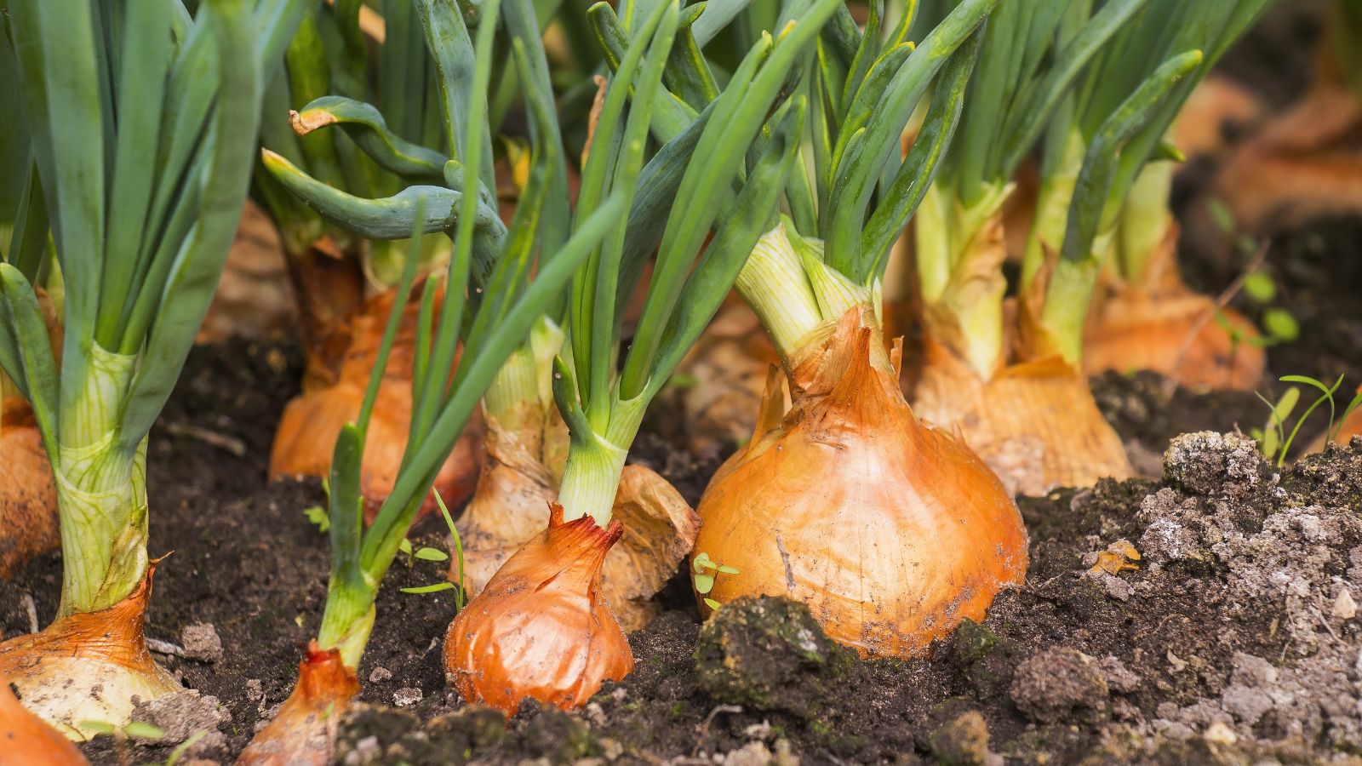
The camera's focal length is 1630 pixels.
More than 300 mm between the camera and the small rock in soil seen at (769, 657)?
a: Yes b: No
a: Yes
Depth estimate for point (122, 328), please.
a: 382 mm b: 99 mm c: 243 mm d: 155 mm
a: 382 mm
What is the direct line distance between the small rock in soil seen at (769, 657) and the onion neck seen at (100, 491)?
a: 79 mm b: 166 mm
b: 166 mm
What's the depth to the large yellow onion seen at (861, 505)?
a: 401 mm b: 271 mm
a: 401 mm
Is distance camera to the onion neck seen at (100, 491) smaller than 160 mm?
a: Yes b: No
b: No
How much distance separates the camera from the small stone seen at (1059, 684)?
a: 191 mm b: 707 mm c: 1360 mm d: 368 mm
d: 368 mm
